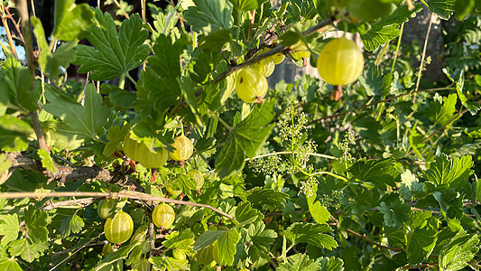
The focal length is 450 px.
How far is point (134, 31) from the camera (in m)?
0.234
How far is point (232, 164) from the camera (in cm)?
19.4
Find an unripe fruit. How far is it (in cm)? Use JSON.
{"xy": [340, 61], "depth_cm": 17.6}
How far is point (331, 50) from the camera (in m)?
0.177
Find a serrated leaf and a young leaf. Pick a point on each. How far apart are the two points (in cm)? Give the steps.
Serrated leaf: at (161, 78), depth: about 19.9 cm
Young leaf: at (245, 139), depth: about 19.7 cm
Offset in the image plane: about 4.6 cm
Depth offset = 19.9 - 19.7 = 0.2 cm
Distance = sqrt(offset in the image plane^2 + depth offset^2) = sqrt(4.6^2 + 0.2^2) = 4.6 cm
